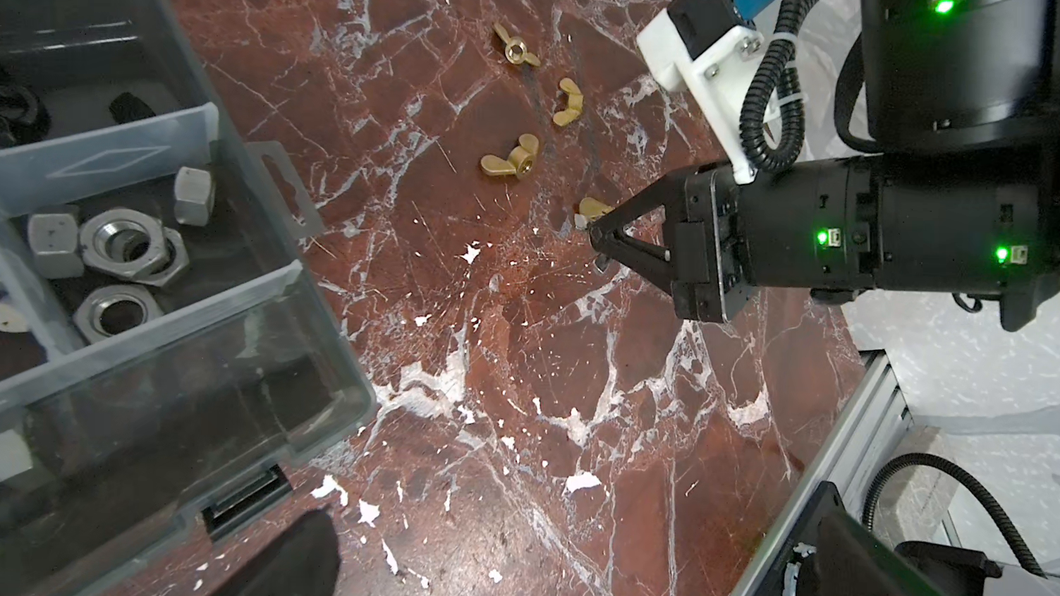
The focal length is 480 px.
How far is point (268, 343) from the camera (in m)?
0.227
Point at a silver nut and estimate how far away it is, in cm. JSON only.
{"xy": [121, 238], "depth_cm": 19.1}
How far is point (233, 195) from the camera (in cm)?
21.3
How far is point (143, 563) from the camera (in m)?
0.157
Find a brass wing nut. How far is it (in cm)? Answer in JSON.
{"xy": [516, 163], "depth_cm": 31.5}
